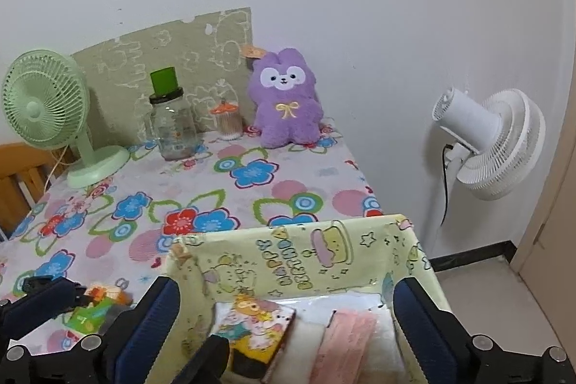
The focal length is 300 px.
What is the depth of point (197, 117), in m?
0.680
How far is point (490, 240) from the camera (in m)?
1.073
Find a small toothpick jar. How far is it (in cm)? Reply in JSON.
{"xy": [226, 120], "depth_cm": 60.7}
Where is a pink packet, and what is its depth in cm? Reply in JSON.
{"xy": [344, 352], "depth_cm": 21.3}
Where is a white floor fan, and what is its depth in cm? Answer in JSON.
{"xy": [491, 140], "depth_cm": 54.2}
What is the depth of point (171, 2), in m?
0.515
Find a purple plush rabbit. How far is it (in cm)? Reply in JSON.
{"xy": [286, 96], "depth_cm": 55.0}
